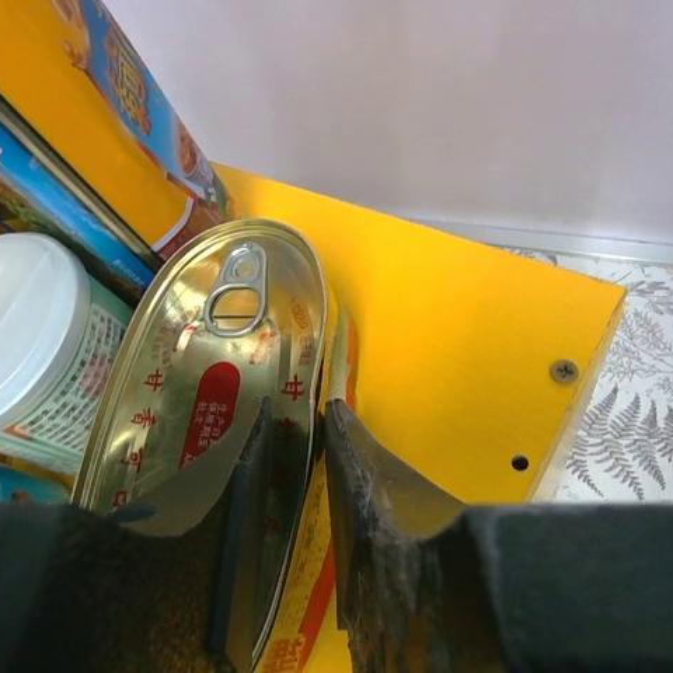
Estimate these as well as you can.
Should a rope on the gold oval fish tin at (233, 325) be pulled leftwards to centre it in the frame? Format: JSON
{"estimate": "no"}
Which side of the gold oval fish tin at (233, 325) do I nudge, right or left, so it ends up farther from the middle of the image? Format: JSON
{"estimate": "right"}
